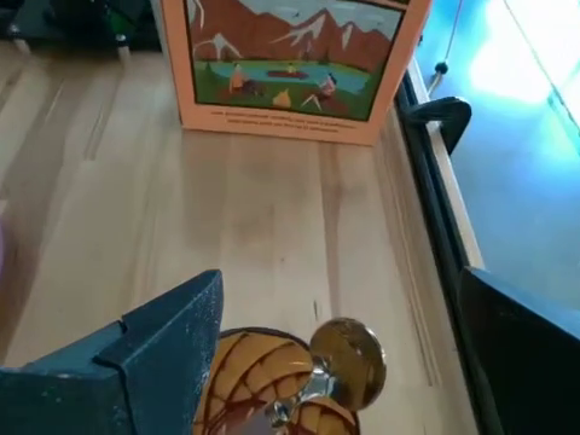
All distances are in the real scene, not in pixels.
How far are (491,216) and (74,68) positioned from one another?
145.5 cm

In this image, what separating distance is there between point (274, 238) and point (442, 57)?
6.939ft

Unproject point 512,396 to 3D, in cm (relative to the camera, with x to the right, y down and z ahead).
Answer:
(4.7, 3.8, 8.0)

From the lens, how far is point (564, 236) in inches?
56.81

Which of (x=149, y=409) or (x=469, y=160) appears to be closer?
(x=149, y=409)

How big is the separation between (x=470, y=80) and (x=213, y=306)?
2.216m

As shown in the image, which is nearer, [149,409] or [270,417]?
[149,409]

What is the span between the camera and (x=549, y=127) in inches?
71.03

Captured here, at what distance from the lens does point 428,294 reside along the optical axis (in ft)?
1.043

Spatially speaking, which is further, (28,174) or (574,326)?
(28,174)

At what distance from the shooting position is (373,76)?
0.341 meters

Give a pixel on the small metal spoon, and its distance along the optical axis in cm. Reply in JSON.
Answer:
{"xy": [347, 354], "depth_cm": 14.2}

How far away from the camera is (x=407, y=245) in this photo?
1.123 ft

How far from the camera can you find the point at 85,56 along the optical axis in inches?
17.68

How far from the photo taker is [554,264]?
1368 mm

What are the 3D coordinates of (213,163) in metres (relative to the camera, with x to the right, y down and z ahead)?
(-0.073, -0.051, 0.377)

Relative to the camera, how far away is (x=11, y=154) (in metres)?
0.361

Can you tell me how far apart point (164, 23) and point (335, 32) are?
0.436 ft
